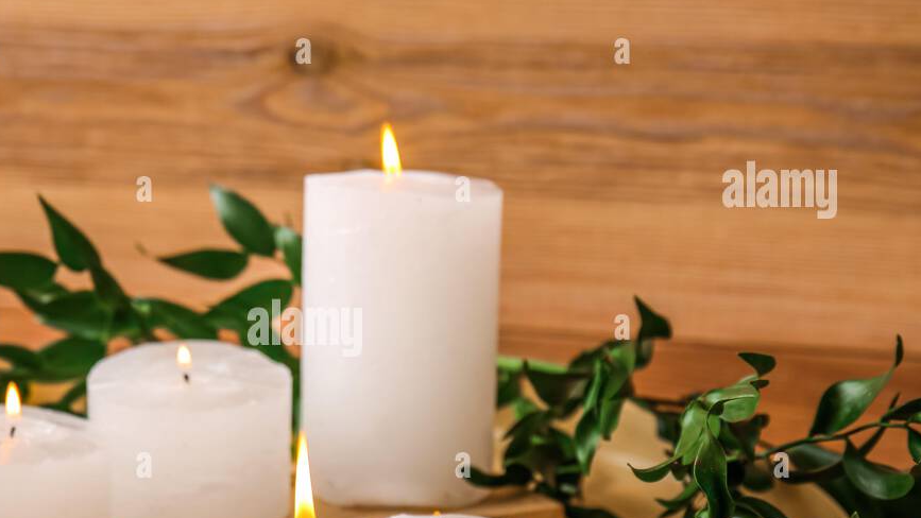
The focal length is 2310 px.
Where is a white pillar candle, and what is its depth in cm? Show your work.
Location: (401, 334)
Edge pixels: (397, 160), (397, 503)
Size in the image = 503 - 160 = 343 px
Real size ≈ 12.3 cm
Depth = focal length · real size / size in the image = 2310 · 12.3 / 343 = 82.8 cm
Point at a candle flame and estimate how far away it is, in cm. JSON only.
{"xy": [304, 494], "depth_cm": 71.7}
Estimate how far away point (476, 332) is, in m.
0.836
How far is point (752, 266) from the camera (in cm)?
110.9
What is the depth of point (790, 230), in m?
1.102
